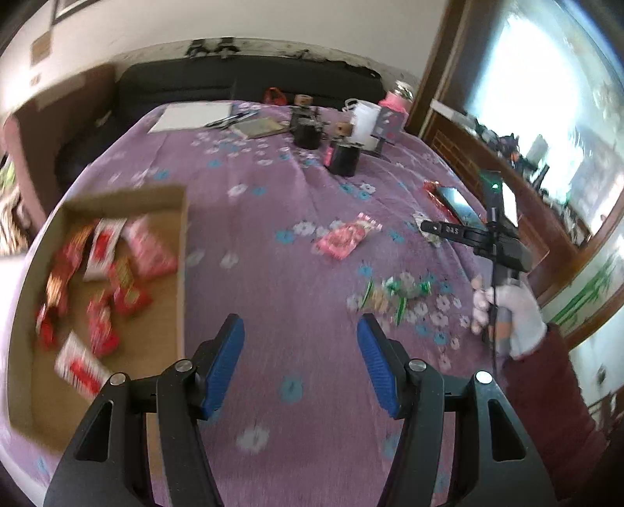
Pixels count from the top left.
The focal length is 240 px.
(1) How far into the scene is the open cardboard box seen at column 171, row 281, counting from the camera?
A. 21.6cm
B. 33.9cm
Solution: A
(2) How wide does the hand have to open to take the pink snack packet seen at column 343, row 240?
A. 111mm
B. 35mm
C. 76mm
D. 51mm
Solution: B
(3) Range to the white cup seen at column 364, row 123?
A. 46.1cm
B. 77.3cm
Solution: A
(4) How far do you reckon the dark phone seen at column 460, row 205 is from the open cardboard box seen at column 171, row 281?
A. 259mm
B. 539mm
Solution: B
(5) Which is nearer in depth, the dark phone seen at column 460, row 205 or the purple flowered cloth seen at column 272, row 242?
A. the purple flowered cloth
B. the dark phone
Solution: A
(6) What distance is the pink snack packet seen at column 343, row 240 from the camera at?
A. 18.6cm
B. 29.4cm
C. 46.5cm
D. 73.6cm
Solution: B
